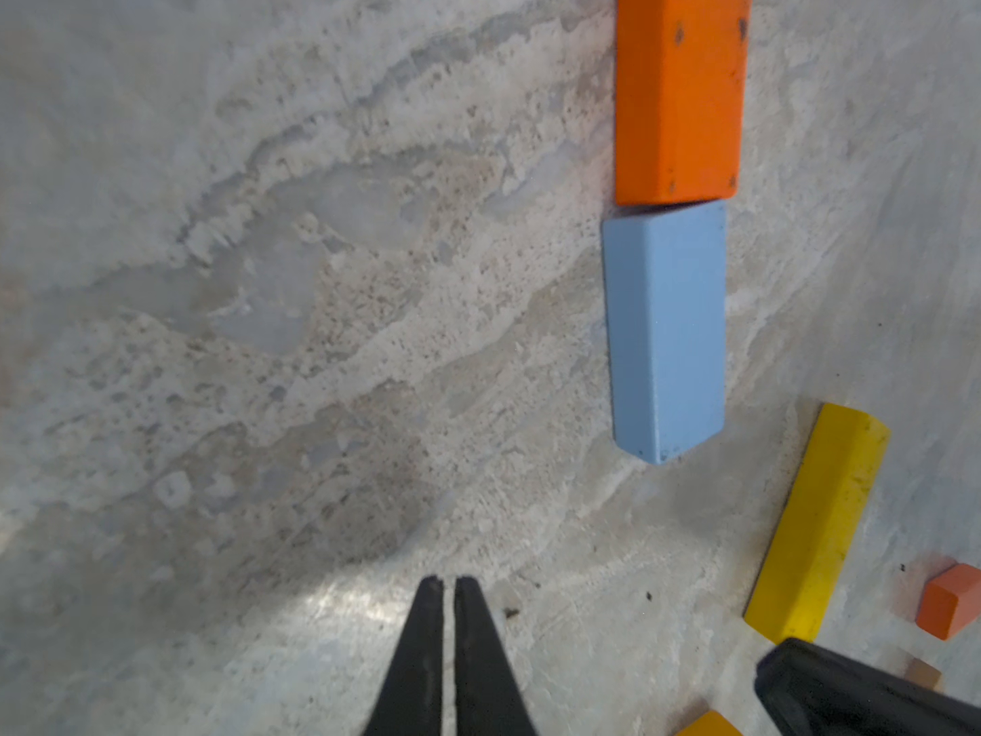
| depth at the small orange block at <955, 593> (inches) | 11.0 |
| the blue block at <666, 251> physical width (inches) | 1.2 |
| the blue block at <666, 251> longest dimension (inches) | 2.4 |
